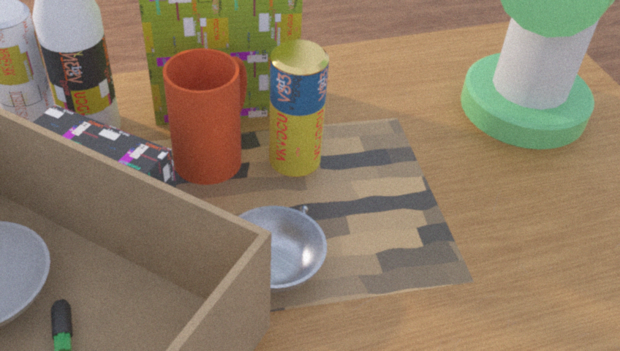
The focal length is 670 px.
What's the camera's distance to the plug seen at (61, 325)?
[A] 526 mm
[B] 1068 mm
[A] 526 mm
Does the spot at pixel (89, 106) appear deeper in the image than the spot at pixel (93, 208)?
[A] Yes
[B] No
[A] Yes
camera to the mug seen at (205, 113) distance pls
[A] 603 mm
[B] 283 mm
[A] 603 mm
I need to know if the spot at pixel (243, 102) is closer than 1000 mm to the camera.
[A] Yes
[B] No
[A] Yes
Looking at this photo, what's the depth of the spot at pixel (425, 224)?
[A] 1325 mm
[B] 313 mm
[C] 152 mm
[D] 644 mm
[D] 644 mm
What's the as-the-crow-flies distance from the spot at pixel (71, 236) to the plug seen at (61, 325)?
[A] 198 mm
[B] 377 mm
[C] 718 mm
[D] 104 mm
[D] 104 mm
